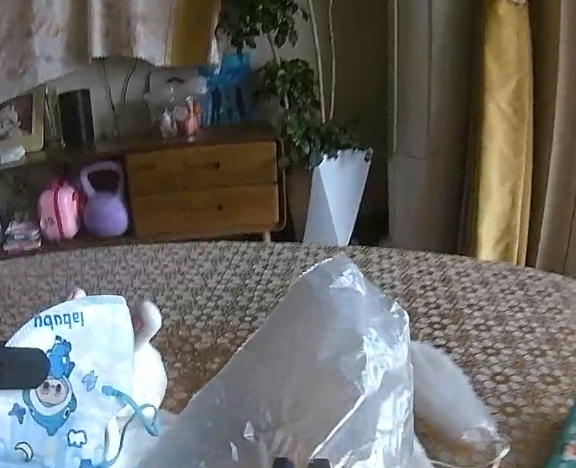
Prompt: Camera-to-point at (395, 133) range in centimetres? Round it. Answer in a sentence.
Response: That's 177 centimetres.

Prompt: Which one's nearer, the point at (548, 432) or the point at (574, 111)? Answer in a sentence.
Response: It looks like the point at (548, 432) is nearer.

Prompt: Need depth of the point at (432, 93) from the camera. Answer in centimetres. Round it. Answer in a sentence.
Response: That's 162 centimetres.

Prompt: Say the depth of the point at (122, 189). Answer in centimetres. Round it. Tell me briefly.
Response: 176 centimetres, roughly.

